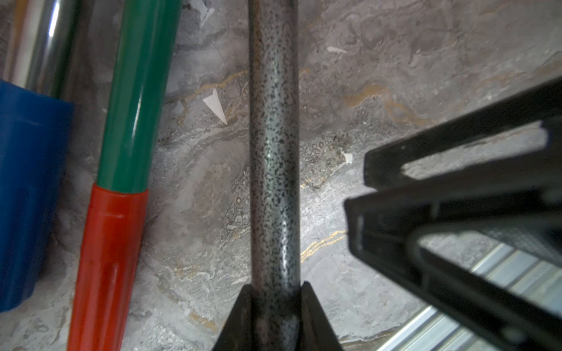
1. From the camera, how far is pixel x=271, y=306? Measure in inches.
roughly 3.1 inches
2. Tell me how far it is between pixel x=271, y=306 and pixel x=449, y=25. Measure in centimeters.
roughly 19.7 centimeters
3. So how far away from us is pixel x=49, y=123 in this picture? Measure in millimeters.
roughly 92 millimeters
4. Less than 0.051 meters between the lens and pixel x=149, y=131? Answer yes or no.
no
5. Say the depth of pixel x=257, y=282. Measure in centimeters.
roughly 8.3 centimeters
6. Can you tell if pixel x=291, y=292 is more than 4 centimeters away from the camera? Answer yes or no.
yes
